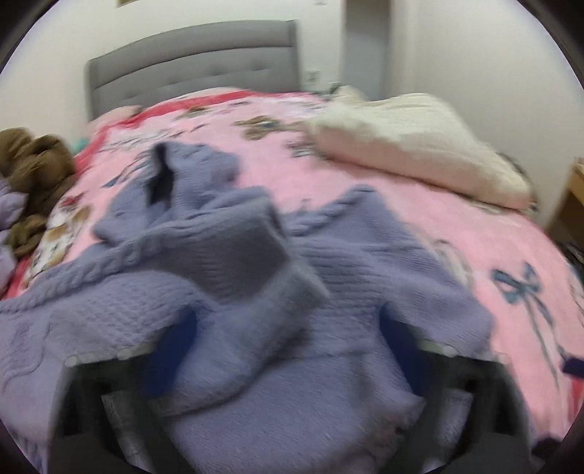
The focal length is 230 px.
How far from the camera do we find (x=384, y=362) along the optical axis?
0.114 metres

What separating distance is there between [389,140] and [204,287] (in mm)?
334

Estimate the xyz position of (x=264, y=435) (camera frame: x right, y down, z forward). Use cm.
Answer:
(-1.3, 9.9, 8.5)

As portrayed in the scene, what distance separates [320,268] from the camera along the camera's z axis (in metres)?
0.146

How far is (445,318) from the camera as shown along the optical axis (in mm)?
126

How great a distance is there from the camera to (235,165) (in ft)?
1.082

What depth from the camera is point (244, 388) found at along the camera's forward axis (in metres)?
0.104

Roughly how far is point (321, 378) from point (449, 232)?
25.3cm

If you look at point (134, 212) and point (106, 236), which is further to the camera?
point (134, 212)

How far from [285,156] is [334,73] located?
183.1 cm

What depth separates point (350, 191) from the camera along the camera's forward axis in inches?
8.45

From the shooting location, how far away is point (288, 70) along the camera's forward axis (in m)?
1.254

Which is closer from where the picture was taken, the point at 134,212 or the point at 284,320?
the point at 284,320

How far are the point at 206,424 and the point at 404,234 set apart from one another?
212mm

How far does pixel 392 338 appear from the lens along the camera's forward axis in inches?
3.94

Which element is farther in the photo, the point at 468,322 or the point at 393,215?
the point at 393,215

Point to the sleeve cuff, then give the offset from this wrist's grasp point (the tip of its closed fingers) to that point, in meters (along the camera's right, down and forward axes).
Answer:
(233, 255), offset (-0.031, -0.029, -0.009)

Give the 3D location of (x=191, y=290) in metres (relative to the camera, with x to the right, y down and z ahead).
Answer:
(-0.057, 0.026, 0.121)
